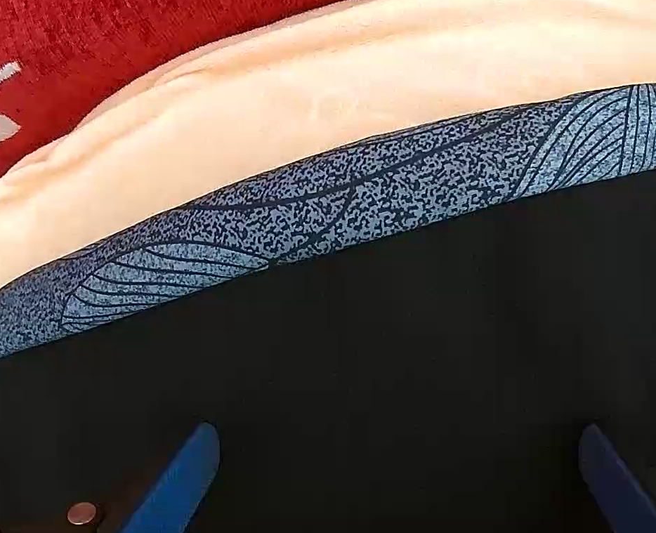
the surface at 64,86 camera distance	18.4 centimeters
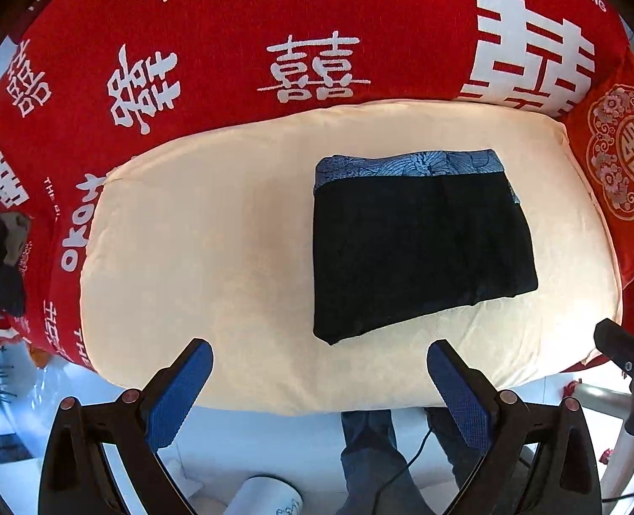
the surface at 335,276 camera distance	27.7 centimeters
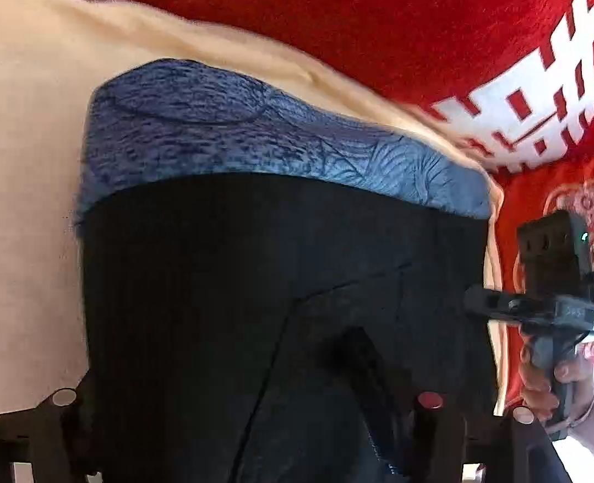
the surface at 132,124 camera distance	7.1 centimeters
